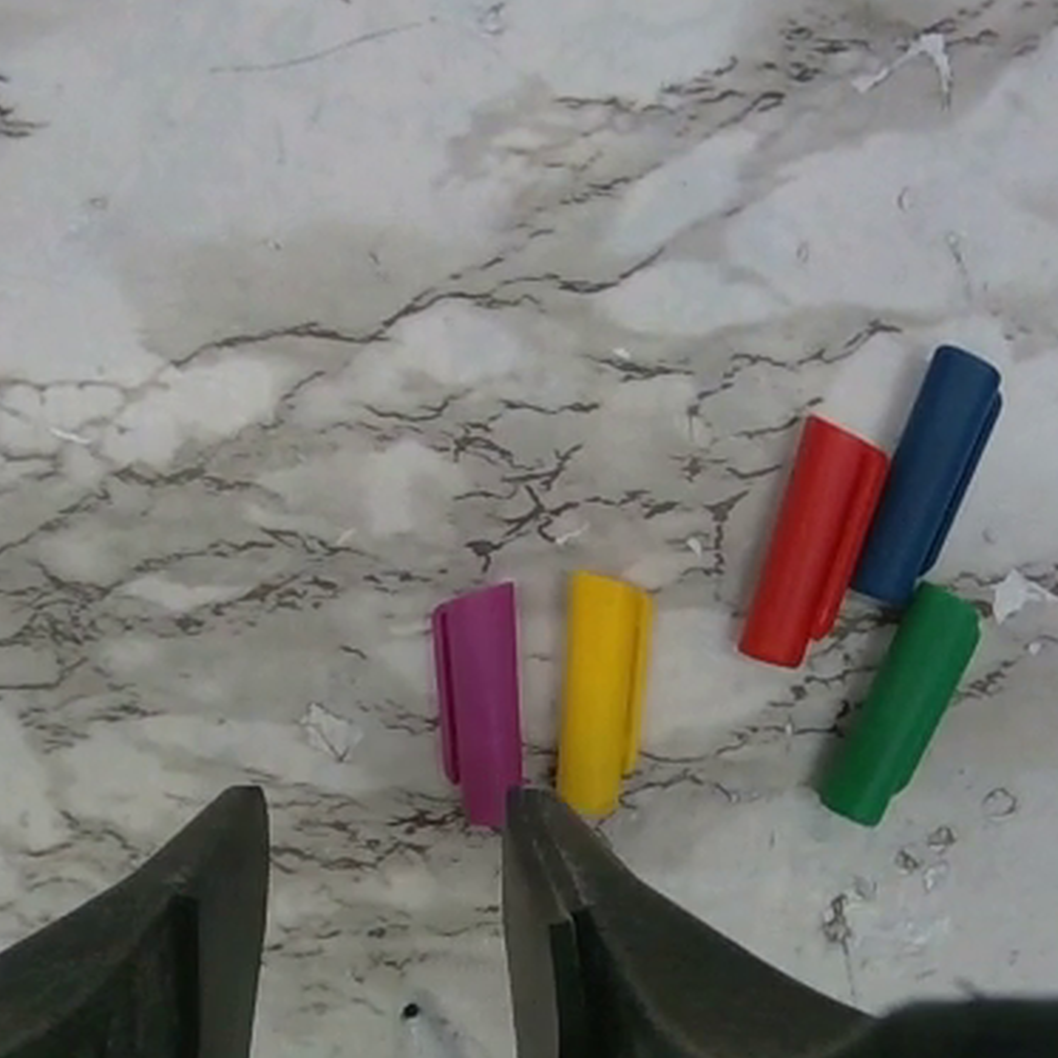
> Find the purple cap and give the pixel. Return JSON.
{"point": [477, 696]}
> How wide does the hand have to open to take the red cap (centimetres)? Return JSON.
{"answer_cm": 1.5}
